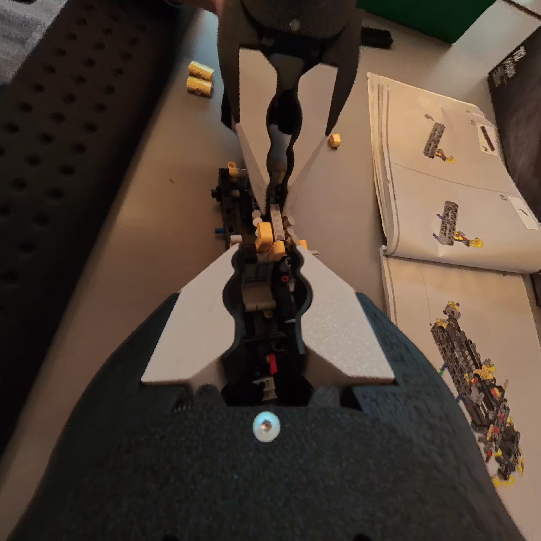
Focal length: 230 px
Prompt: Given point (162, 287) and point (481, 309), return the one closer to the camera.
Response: point (162, 287)

